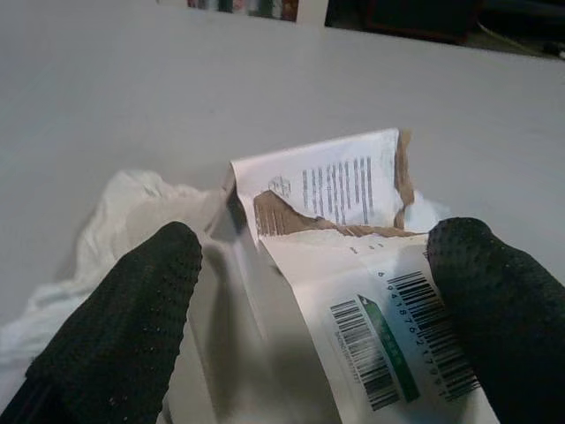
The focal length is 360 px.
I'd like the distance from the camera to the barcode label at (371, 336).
about 8.6 centimetres
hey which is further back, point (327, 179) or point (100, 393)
point (327, 179)
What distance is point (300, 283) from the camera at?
about 9.6 centimetres
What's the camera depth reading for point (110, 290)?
about 6.6 centimetres
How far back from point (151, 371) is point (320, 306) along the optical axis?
about 2.4 centimetres
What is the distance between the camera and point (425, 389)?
about 8.1 centimetres
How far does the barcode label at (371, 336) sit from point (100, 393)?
about 5.8 centimetres
